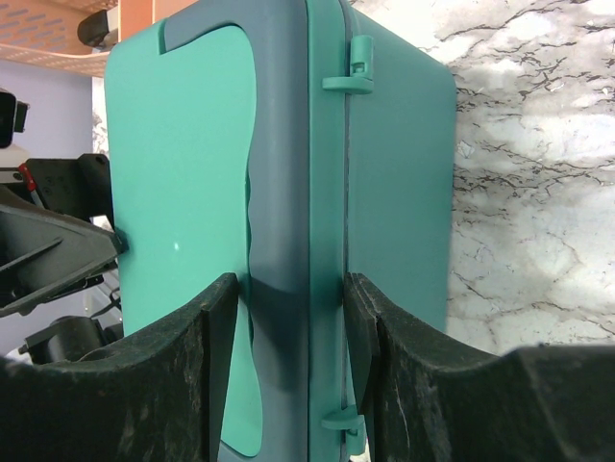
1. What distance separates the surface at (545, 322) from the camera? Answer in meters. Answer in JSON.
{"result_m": 0.218}
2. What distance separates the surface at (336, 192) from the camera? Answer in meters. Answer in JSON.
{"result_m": 0.137}
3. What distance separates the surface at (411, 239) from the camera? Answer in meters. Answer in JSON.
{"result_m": 0.191}
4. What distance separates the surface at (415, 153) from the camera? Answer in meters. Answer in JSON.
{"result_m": 0.188}
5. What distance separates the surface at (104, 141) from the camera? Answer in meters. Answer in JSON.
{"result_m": 0.597}
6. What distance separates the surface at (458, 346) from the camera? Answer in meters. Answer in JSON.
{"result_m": 0.076}
